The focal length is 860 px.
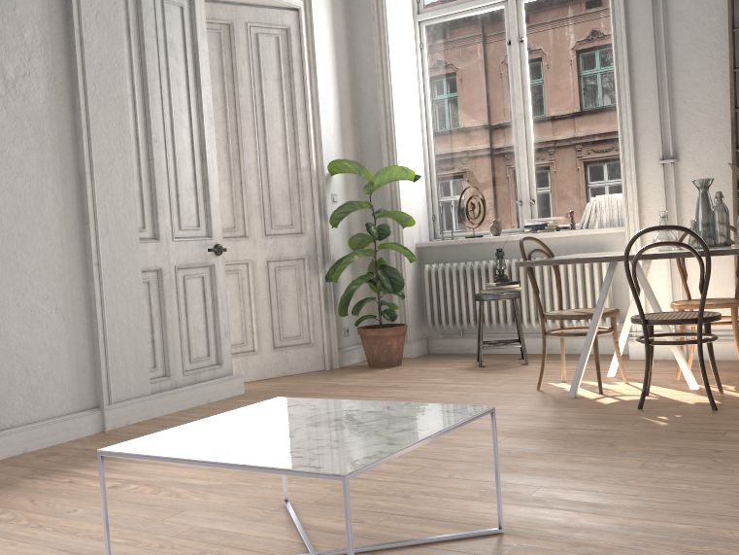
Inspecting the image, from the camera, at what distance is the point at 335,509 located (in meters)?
3.05

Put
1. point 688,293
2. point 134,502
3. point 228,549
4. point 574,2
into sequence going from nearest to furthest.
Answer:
point 228,549
point 134,502
point 688,293
point 574,2

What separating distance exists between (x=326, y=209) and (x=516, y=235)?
59.0 inches

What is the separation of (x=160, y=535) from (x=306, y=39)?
4.69 meters

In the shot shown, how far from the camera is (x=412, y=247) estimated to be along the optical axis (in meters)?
7.24

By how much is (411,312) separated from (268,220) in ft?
4.89

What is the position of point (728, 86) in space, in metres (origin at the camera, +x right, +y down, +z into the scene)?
(2.35, -1.25, 5.78)

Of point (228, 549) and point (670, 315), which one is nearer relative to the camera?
point (228, 549)

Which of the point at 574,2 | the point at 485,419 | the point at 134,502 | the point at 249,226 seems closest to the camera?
the point at 134,502

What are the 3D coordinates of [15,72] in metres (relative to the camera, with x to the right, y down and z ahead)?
(-1.86, -1.08, 4.41)

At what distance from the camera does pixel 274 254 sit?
648cm

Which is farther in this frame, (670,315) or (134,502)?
(670,315)

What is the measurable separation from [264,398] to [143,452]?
321 centimetres

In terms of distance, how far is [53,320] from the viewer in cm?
455

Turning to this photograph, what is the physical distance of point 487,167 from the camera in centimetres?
724

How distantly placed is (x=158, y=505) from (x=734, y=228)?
3.94m

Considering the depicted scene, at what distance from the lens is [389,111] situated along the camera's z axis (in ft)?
23.3

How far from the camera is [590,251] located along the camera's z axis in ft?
21.6

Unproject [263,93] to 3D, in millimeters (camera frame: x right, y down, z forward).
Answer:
(-801, -1389, 6468)

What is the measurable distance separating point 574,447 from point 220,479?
1.50m

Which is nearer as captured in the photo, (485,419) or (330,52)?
(485,419)

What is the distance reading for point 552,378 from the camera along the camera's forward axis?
560 cm

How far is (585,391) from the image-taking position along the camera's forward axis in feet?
16.6
